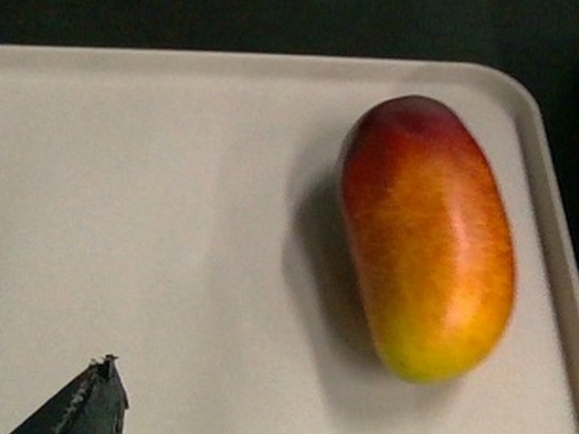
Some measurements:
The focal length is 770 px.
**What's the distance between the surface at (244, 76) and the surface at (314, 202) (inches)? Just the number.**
3.3

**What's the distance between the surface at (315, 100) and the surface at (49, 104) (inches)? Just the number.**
4.9

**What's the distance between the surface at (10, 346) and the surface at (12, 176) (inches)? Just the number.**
3.3

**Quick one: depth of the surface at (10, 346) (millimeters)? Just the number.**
291

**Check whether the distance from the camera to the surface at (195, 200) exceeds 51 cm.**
No

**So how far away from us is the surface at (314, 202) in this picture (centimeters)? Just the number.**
32.7

